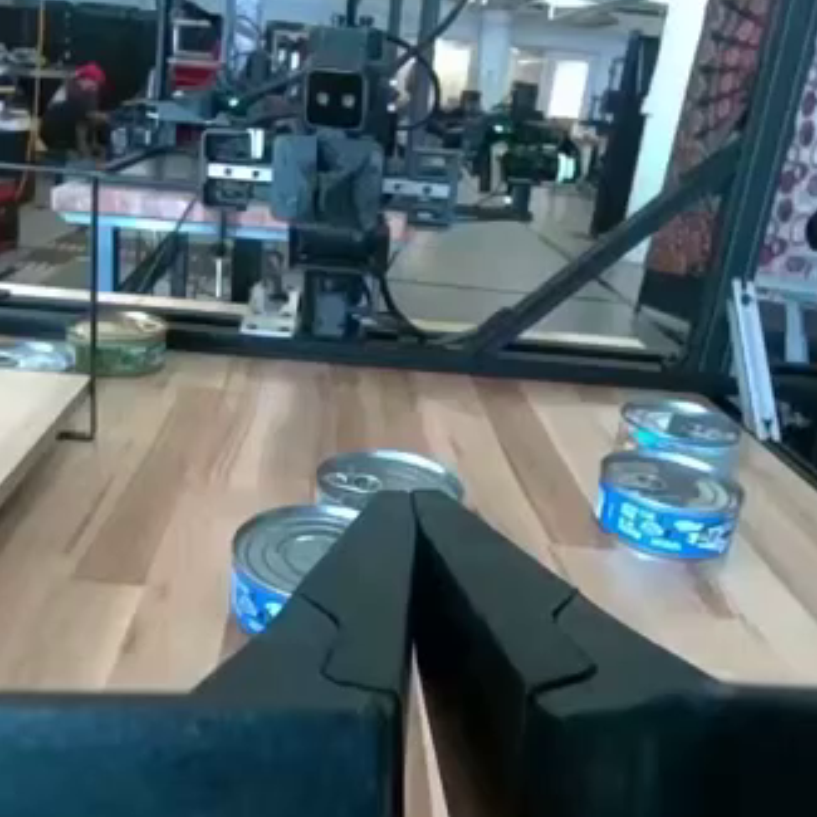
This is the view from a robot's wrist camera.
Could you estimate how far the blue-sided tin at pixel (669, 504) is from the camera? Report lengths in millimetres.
approximately 476 mm
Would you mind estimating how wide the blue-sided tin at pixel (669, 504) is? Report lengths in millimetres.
approximately 78 mm
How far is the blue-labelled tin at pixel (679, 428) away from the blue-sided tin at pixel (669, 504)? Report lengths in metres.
approximately 0.136 m
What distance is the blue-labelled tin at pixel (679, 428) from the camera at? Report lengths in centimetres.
approximately 59.4 cm
